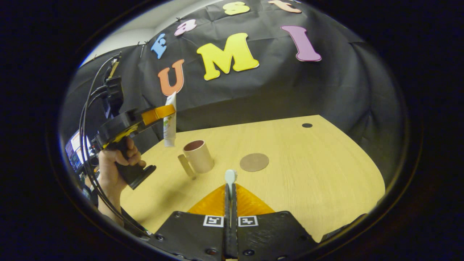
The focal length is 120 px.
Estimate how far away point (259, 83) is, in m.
0.565
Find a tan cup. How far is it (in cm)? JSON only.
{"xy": [199, 156], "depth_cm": 30.8}
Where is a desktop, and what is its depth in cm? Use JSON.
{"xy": [308, 174], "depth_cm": 23.4}
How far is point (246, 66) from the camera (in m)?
0.541
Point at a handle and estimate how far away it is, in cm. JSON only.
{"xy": [186, 166], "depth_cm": 28.4}
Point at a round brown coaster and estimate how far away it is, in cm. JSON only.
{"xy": [254, 162], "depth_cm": 34.1}
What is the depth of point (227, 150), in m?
0.447
